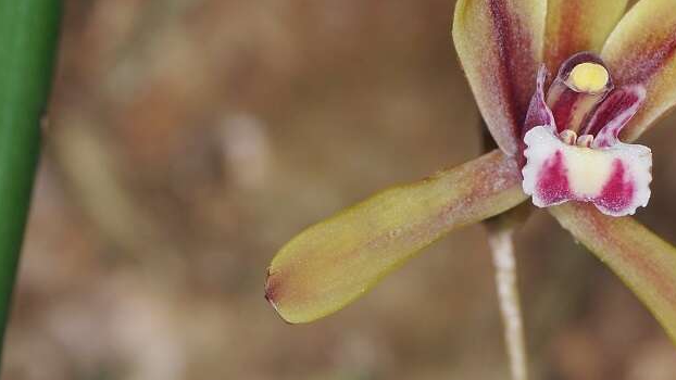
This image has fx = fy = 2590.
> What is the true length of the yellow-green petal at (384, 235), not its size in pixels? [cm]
2.0
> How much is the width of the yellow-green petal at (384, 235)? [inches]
0.2
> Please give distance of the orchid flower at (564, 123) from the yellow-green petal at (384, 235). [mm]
17
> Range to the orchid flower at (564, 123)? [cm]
19.2
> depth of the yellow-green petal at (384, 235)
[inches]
7.4
